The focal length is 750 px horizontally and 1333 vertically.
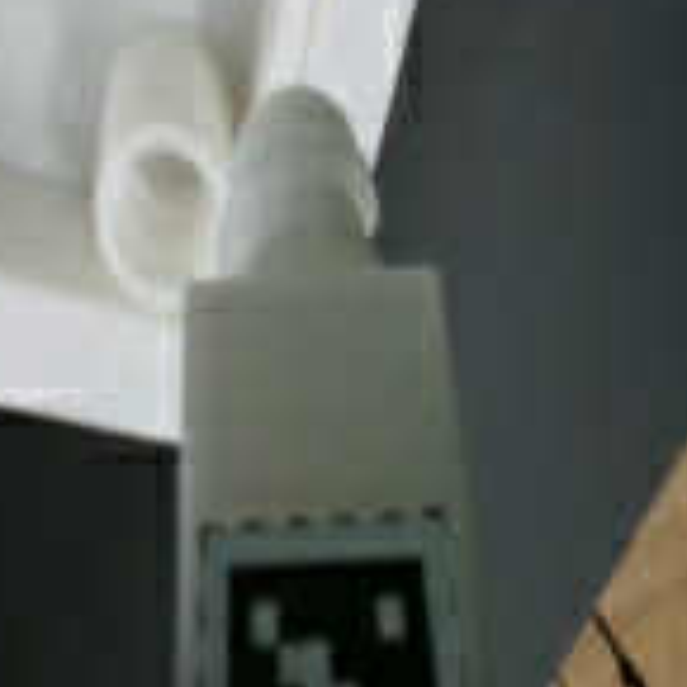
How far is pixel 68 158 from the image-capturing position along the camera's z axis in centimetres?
19.6

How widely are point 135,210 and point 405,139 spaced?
76mm

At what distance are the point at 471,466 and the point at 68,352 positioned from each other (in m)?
0.146

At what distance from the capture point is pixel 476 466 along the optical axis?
274 mm

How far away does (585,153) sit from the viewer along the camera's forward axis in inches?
8.85

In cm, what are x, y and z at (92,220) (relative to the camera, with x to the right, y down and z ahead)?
(-6.8, -1.9, 19.8)

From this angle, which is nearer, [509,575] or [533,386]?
[533,386]

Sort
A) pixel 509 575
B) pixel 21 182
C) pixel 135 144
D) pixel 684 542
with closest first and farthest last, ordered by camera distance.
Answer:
pixel 135 144
pixel 21 182
pixel 509 575
pixel 684 542

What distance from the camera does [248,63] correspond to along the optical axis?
0.192m

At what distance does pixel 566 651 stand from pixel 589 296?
0.388ft

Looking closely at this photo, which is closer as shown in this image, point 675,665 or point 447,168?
point 447,168

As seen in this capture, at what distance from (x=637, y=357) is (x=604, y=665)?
1484 mm

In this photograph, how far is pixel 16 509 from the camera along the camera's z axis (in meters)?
0.254

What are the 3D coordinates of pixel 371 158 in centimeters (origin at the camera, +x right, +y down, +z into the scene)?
(0.7, -2.4, 17.8)

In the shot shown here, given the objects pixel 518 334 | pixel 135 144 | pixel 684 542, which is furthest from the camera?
pixel 684 542

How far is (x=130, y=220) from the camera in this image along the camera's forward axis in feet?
0.608

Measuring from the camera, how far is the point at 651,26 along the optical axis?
21.1 cm

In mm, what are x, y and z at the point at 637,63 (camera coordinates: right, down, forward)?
(80, -43, 215)

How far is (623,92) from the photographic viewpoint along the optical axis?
0.715 feet

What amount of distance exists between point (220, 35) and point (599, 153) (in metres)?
0.112

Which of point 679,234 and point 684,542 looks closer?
point 679,234

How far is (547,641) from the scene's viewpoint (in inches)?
12.81

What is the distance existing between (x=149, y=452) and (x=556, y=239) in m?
0.137
